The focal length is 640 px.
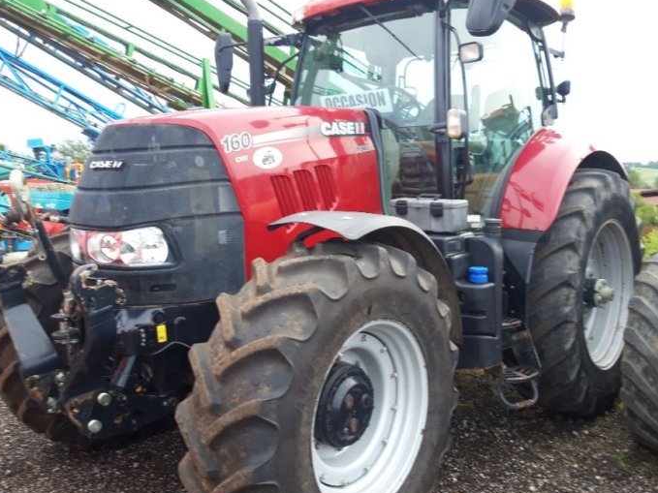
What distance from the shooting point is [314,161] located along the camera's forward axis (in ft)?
9.58

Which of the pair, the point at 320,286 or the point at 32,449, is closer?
the point at 320,286

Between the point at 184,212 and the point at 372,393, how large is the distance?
3.35 ft

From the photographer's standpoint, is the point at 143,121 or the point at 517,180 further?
the point at 517,180

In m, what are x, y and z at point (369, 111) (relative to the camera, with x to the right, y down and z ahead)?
(0.21, -0.69, 3.30)

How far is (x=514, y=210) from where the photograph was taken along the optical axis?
136 inches

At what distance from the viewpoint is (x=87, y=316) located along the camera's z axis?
7.73 ft

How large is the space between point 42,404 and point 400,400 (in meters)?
1.49

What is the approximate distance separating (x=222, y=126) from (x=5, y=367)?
170 cm

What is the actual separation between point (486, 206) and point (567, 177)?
1.51 feet

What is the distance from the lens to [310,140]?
2.93 meters

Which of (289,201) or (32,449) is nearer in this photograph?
(289,201)

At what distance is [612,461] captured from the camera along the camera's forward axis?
3.12 metres

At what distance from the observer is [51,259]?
2.77 m

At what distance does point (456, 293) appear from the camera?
3.00 metres

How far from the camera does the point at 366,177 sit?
10.5 feet

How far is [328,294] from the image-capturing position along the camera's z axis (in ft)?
7.00

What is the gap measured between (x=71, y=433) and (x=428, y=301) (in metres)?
2.01

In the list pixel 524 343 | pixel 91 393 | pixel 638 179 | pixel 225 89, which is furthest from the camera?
pixel 638 179

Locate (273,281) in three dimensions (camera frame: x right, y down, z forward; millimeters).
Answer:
(-188, 119, 2174)

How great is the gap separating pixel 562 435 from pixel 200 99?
710cm

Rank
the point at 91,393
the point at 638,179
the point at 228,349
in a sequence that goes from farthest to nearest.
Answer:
the point at 638,179 → the point at 91,393 → the point at 228,349

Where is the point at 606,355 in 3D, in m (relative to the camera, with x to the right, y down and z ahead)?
(1.72, 0.68, 3.92)
